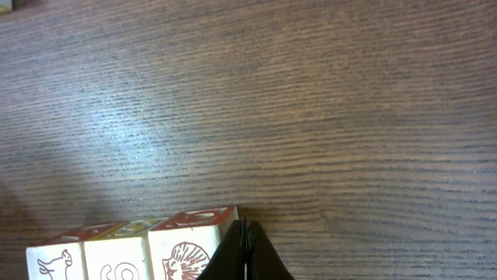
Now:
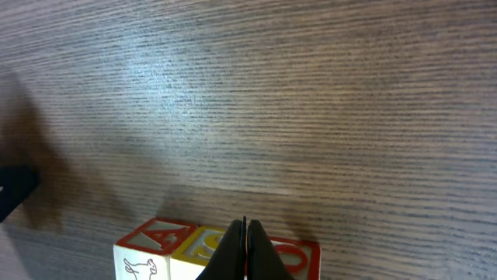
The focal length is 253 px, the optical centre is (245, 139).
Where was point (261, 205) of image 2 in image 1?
[167, 189]
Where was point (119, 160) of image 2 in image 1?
[35, 168]
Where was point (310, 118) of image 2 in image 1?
[200, 103]
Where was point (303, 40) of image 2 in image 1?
[189, 41]
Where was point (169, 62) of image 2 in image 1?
[82, 70]
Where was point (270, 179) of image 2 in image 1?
[173, 162]
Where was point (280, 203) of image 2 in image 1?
[183, 184]
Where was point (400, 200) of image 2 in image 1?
[279, 163]
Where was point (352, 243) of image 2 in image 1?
[248, 210]
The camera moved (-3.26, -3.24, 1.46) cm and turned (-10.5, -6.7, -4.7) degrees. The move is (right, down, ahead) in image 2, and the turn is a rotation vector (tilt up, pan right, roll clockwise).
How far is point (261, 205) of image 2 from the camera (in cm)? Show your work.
Same point in image 1: (167, 189)
Lens distortion: small
With the camera's turn undone = (167, 189) rotated by (10.5, 6.7, 4.7) degrees = (198, 136)
Shift in y = 136 − 205 = -69 px
Pixels from centre = 136 − 139 = -3 px
Depth = (focal length × move down − pixels from centre × move ahead) ÷ shift = (253 × (-3.24) − (-3) × 1.46) ÷ (-69) = (-819.72 − (-4.38)) ÷ (-69) = -815.34 ÷ (-69) = 11.8 cm
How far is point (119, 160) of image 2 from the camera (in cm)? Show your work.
Same point in image 1: (35, 168)
Lens distortion: small
With the camera's turn undone = (35, 168) rotated by (10.5, 6.7, 4.7) degrees = (81, 106)
Shift in y = 106 − 160 = -54 px
Pixels from centre = 106 − 139 = -33 px
Depth = (focal length × move down − pixels from centre × move ahead) ÷ shift = (253 × (-3.24) − (-33) × 1.46) ÷ (-54) = (-819.72 − (-48.18)) ÷ (-54) = -771.54 ÷ (-54) = 14.3 cm
